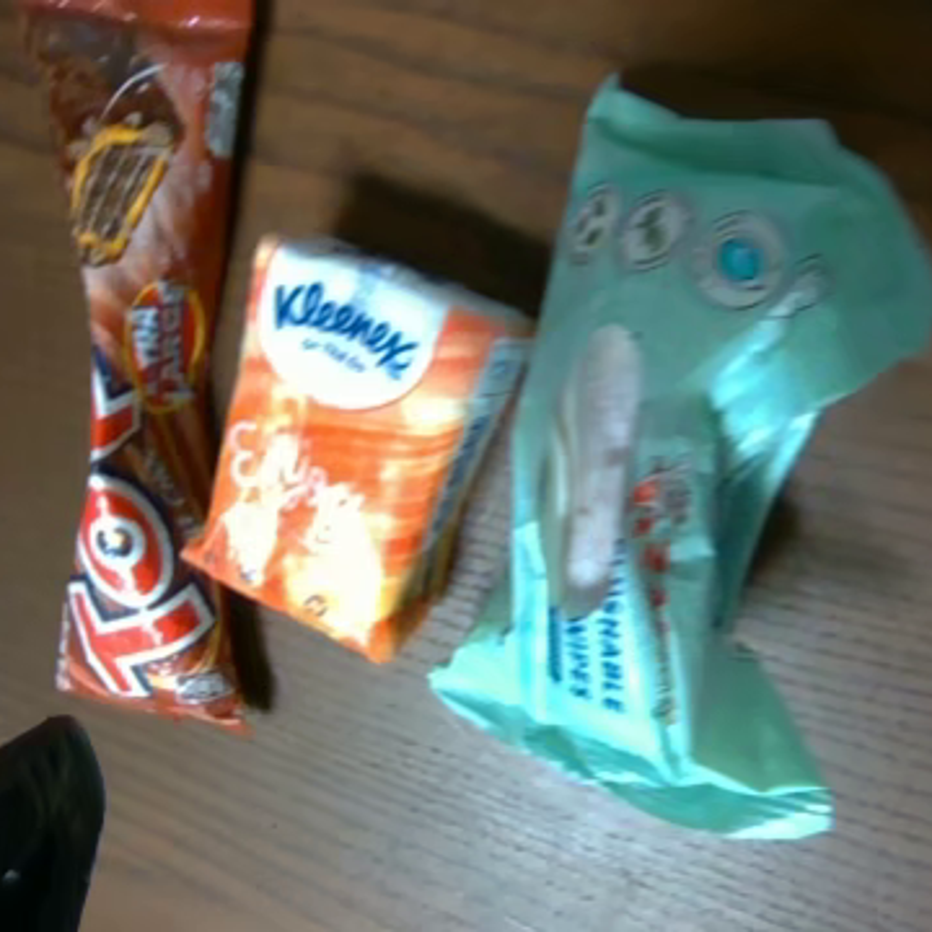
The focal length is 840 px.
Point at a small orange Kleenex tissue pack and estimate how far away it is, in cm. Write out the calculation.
Position in the image: (353, 467)
Edge pixels: (280, 608), (407, 269)
Span in pixels = √((407 − 280)² + (608 − 269)²) = 362 px
True span ≈ 7.2 cm
Depth = focal length × true span ÷ span in pixels = 840 × 7.2 ÷ 362 = 16.7 cm
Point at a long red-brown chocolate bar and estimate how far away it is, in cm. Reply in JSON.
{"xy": [143, 389], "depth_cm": 18.1}
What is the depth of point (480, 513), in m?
0.185
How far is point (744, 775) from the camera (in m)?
0.127
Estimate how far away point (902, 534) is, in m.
0.158
